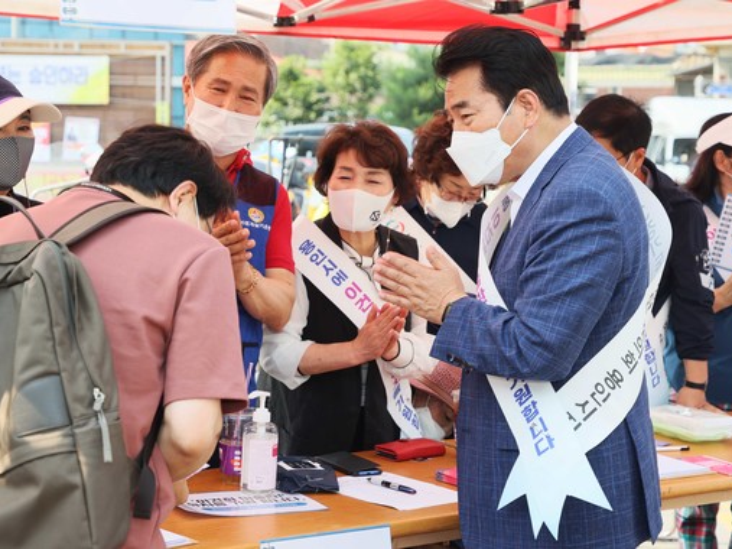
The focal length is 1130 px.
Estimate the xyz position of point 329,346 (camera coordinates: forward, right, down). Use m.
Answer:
(3.18, -0.10, 0.20)

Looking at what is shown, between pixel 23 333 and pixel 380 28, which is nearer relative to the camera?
pixel 23 333

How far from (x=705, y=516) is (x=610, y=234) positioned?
250 centimetres

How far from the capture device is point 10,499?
155 cm

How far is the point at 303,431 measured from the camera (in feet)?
10.8

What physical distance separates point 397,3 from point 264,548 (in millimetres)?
2829

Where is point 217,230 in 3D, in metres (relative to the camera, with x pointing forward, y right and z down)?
(2.83, -0.37, -0.11)

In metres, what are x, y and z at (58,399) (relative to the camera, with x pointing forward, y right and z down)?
(1.56, -0.42, 0.17)

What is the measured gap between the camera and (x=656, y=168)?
4017mm

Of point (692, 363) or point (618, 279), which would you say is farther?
point (692, 363)

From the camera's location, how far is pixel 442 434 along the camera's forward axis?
345cm

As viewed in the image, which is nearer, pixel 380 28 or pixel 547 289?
pixel 547 289

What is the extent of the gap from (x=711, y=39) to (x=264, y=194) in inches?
97.0

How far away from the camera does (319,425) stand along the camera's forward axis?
3276 millimetres

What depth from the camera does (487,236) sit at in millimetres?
2537

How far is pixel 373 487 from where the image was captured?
9.30 feet

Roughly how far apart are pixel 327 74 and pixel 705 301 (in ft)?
71.1

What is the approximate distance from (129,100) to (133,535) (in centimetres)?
1318

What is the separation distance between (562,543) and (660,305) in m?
1.80

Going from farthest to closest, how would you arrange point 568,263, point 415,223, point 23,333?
point 415,223
point 568,263
point 23,333

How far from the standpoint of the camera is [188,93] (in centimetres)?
338

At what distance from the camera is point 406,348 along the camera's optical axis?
10.6ft

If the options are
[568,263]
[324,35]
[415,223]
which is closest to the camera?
[568,263]
